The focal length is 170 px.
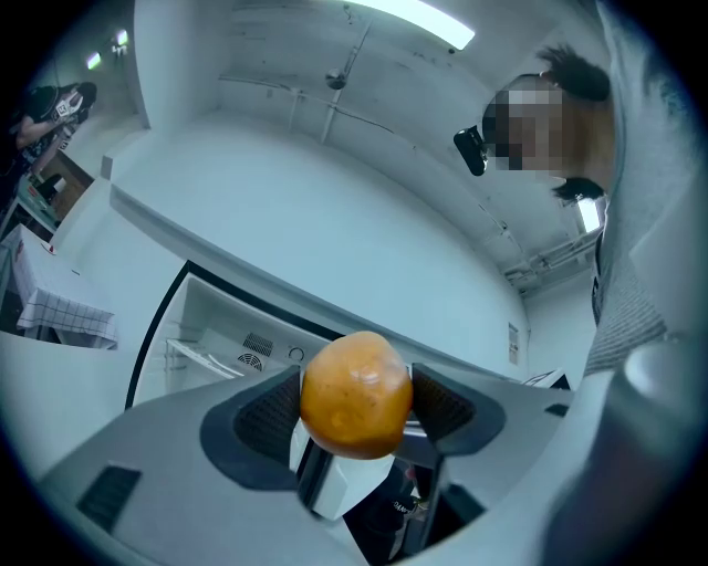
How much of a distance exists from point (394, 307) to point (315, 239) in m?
0.695

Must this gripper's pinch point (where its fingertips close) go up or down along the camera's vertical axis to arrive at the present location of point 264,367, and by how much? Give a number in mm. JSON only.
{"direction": "down", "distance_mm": 198}

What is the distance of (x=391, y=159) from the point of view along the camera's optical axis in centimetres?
145.8

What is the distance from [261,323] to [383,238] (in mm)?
1075

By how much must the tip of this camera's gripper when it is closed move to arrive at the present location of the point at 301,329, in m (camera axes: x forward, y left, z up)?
(0.217, 0.118, -0.042)

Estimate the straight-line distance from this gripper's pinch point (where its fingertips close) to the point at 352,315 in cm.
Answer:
90.0

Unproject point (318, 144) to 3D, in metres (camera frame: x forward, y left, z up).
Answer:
(1.423, 0.387, 1.454)

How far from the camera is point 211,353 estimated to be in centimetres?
37.9

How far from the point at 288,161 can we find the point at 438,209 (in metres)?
1.657

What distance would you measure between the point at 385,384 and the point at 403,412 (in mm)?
21

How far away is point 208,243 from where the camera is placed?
787 mm

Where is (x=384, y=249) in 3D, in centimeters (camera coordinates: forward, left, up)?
(125.1, -22.2, 26.3)

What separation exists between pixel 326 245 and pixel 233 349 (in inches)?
31.96

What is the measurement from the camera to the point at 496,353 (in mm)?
1449

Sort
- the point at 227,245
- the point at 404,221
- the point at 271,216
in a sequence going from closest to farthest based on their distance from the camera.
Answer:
1. the point at 227,245
2. the point at 271,216
3. the point at 404,221

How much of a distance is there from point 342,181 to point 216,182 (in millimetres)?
1013

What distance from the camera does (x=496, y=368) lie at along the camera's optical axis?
1.385 meters

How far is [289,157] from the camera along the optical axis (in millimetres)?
1216

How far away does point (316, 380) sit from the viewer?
7.8 cm

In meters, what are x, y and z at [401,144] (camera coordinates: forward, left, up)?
(1.289, -0.434, 1.327)

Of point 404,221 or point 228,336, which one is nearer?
point 228,336

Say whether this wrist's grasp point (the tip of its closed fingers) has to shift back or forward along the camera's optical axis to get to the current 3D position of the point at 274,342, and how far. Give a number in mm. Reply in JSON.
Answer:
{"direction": "forward", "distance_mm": 367}

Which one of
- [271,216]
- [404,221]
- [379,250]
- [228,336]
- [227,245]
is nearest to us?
[228,336]

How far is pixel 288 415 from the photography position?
7.0cm

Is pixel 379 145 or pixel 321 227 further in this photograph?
pixel 379 145

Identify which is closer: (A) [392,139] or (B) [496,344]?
(A) [392,139]

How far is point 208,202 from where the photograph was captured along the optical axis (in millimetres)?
839
